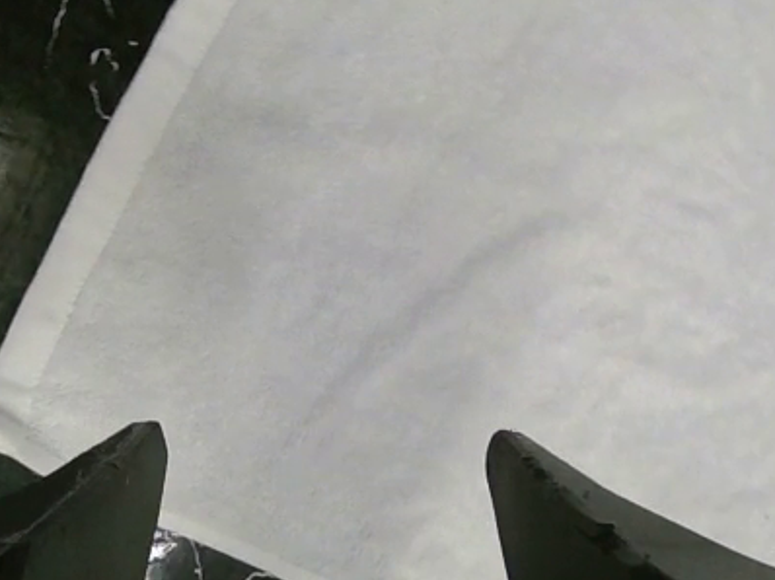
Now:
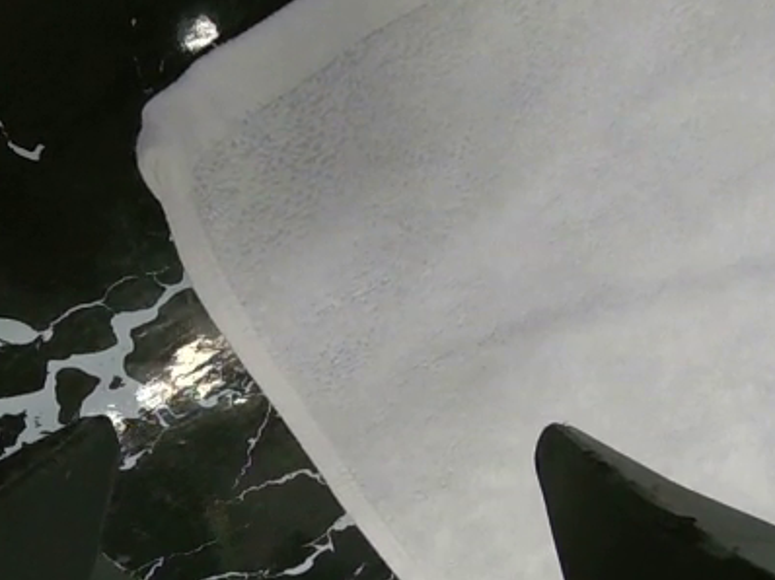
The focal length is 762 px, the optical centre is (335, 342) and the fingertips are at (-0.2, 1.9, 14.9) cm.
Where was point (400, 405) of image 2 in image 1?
[280, 494]
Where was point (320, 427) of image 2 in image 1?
[236, 538]
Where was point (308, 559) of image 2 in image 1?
out of view
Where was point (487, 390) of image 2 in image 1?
[341, 451]
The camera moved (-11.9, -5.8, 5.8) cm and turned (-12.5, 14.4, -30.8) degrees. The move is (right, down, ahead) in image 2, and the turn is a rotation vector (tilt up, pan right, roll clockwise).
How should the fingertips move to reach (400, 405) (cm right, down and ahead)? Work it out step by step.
Same point in image 1: (280, 494)
Lens distortion: small
Without the rotation = (280, 494) rotated by (12.5, -14.4, 30.8) degrees = (60, 233)
Shift in x = 60 − 400 = -340 px
Pixels from centre = 60 − 335 = -275 px
Depth = (focal length × move right − pixels from centre × move ahead) / shift = (762 × (-11.9) − (-275) × 5.8) / (-340) = (-9067.8 − (-1595)) / (-340) = -7472.8 / (-340) = 22.0 cm
Right of the camera = (x − centre x) × depth / focal length = (400 − 335) × 22.0 / 762 = 1.9 cm
Down from the camera = (y − centre y) × depth / focal length = (405 − 342) × 22.0 / 762 = 1.8 cm
Offset = (right, down, depth) − fingertips = (1.9, 1.8, 22.0) − (-0.2, 1.9, 14.9) = (2.1, -0.1, 7.1) cm
Between the fingers? no
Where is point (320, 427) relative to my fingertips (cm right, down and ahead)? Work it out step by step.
Same point in image 1: (236, 538)
Lens distortion: small
Without the rotation = (236, 538) rotated by (12.5, -14.4, 30.8) degrees = (-6, 249)
Shift in x = -6 − 320 = -326 px
Pixels from centre = -6 − 335 = -341 px
Depth = (focal length × move right − pixels from centre × move ahead) / shift = (762 × (-11.9) − (-341) × 5.8) / (-326) = (-9067.8 − (-1977.8)) / (-326) = -7090 / (-326) = 21.7 cm
Right of the camera = (x − centre x) × depth / focal length = (320 − 335) × 21.7 / 762 = -0.4 cm
Down from the camera = (y − centre y) × depth / focal length = (427 − 342) × 21.7 / 762 = 2.4 cm
Offset = (right, down, depth) − fingertips = (-0.4, 2.4, 21.7) − (-0.2, 1.9, 14.9) = (-0.2, 0.5, 6.8) cm
Between the fingers? no
